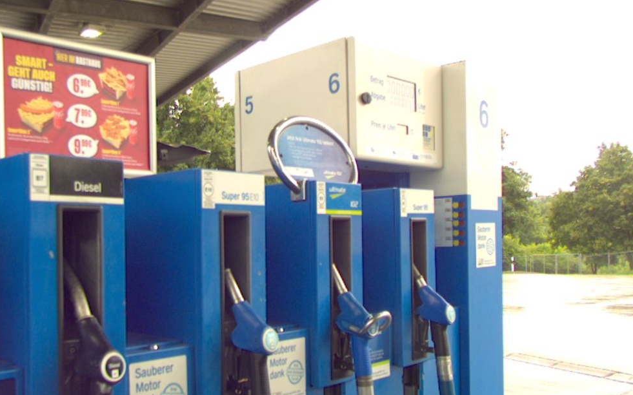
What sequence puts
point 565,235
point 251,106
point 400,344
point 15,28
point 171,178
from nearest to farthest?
point 15,28, point 171,178, point 251,106, point 400,344, point 565,235

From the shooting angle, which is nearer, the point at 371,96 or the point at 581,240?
the point at 371,96

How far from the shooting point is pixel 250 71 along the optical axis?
87.5 inches

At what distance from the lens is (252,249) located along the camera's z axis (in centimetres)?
181

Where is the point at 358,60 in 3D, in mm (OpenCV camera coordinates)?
(119, -404, 2066)

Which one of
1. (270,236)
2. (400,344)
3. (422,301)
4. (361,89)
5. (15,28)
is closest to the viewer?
(15,28)

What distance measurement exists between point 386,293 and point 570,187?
44454 millimetres

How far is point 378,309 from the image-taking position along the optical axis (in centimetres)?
1547

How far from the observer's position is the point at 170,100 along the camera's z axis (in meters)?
1.65

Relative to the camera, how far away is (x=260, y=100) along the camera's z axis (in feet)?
7.29

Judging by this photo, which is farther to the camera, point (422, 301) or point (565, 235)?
point (565, 235)

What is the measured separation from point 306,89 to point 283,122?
1.14ft

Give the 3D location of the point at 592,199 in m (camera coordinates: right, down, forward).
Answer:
(21.18, 0.28, 54.78)

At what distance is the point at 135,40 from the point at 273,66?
0.79m

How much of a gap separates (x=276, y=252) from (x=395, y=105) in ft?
2.19

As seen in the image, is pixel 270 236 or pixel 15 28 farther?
pixel 270 236

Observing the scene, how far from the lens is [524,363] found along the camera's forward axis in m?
8.88

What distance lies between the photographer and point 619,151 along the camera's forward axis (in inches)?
2184

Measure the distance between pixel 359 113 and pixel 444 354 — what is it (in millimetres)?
7789

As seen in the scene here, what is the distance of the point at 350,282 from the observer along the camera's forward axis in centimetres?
2777

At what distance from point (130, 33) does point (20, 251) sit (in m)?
0.79

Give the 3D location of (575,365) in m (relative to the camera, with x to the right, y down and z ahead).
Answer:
(3.28, 2.10, 8.81)

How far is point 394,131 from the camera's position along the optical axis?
86.3 inches
